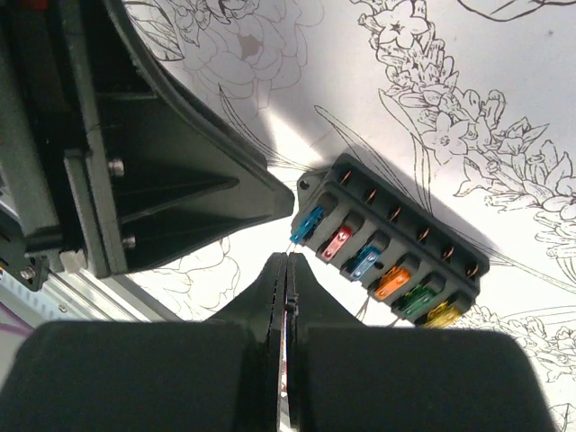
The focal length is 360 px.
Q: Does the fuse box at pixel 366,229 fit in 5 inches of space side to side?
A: yes
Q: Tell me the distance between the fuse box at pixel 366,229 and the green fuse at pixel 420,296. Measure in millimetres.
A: 43 millimetres
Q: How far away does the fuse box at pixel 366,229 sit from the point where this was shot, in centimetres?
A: 17.1 centimetres
